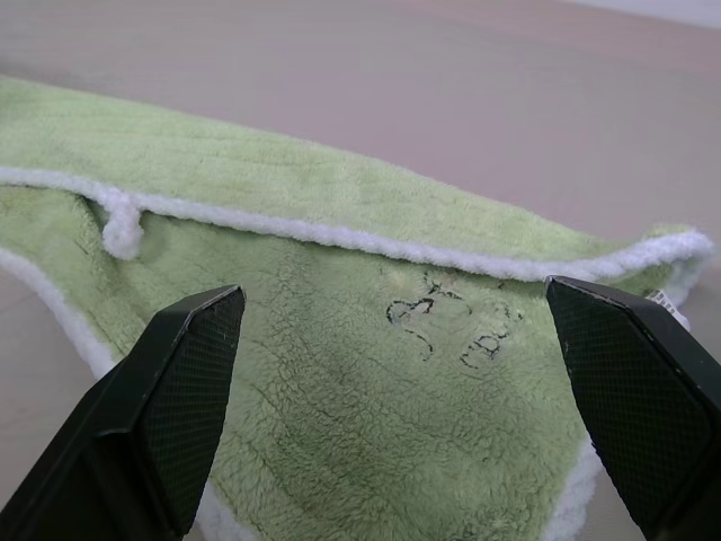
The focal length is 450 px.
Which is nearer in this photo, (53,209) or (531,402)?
(531,402)

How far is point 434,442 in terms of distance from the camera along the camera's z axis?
13.2cm

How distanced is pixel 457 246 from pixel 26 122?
25.5cm

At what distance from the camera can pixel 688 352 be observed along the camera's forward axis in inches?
2.58

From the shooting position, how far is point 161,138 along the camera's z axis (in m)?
0.244

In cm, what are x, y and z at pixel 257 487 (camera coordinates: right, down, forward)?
(-2.7, 6.0, 12.2)

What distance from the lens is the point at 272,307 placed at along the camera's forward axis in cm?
16.5

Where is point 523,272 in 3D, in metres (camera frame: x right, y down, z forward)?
(0.066, 0.001, 0.175)

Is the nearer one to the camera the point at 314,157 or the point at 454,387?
the point at 454,387

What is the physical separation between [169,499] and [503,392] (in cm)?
11.0

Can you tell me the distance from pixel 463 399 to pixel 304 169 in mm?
138

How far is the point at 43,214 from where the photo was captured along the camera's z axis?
0.194 m

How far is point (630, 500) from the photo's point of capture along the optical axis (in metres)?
0.071

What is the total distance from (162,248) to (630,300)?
17.0 centimetres

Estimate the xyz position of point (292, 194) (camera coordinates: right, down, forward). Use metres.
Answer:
(-0.030, -0.036, 0.213)

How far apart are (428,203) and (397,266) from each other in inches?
1.68

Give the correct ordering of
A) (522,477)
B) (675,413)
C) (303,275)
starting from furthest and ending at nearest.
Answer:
(303,275) → (522,477) → (675,413)

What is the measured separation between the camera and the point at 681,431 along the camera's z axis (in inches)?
2.40

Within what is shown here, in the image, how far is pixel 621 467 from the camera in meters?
0.074

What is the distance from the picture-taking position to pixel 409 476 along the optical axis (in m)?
0.125

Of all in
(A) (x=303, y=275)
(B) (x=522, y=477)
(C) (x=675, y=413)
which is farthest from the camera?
(A) (x=303, y=275)

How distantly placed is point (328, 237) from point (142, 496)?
13.4 cm
